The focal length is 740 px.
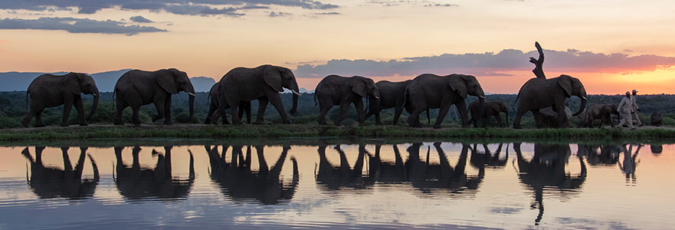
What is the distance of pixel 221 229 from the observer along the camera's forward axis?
7984 mm

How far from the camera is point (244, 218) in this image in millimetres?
8578

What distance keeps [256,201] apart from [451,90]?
1712cm

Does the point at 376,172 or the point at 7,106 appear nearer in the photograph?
the point at 376,172

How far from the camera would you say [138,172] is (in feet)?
43.4

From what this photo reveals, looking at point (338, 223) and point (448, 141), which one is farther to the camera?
point (448, 141)

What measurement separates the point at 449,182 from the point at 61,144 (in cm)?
1271

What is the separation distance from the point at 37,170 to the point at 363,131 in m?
12.4

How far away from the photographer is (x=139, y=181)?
12.0m

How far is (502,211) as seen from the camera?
9023mm

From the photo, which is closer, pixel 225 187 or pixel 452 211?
pixel 452 211

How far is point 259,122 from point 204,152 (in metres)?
8.72

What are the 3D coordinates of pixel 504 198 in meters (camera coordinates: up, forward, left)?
(-1.13, 10.05, -2.26)

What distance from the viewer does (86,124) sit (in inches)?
997

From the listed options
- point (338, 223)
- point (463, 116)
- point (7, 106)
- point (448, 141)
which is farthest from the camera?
point (7, 106)

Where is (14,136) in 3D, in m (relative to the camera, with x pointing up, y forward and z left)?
(-0.64, 21.80, 9.49)

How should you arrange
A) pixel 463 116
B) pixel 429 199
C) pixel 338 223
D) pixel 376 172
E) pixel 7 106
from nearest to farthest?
pixel 338 223 → pixel 429 199 → pixel 376 172 → pixel 463 116 → pixel 7 106

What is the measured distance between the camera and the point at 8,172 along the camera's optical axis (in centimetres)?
1314

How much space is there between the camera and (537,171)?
13.3 metres

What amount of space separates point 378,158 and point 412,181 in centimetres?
404

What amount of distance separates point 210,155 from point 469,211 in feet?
29.3

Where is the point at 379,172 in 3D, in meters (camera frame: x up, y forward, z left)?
(-1.02, 13.07, -0.74)

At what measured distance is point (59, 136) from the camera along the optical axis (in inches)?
872
